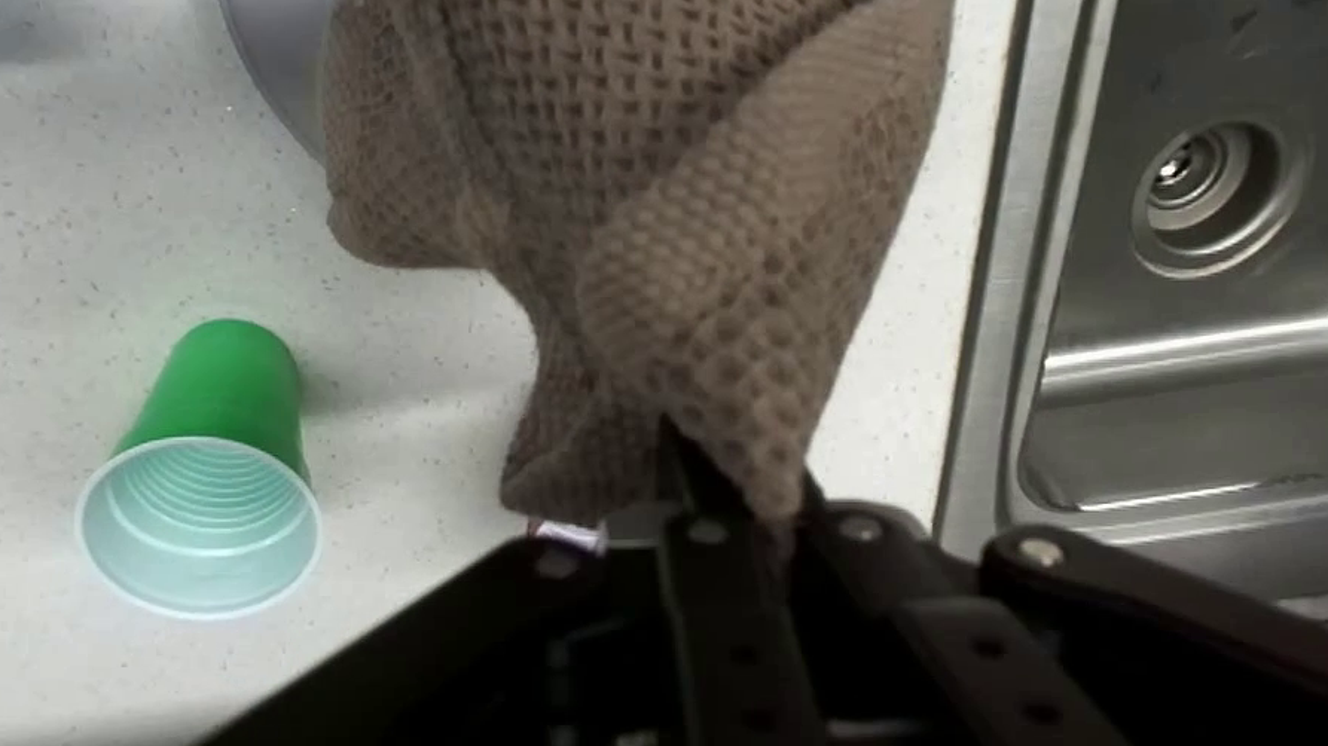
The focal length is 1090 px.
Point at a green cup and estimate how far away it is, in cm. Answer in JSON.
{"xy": [195, 519], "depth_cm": 46.6}
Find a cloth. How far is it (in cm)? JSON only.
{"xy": [631, 78], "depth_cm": 15.2}
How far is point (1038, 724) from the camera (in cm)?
8.6
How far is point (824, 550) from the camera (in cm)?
12.2
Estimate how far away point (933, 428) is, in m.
0.59
